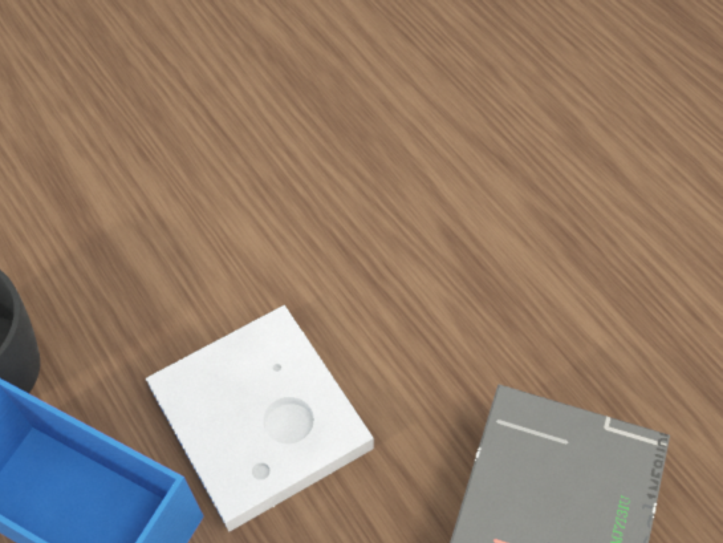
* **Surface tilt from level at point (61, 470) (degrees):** 0
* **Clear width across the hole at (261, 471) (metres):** 0.008
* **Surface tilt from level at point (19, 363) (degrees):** 84
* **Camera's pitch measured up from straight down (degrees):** 33
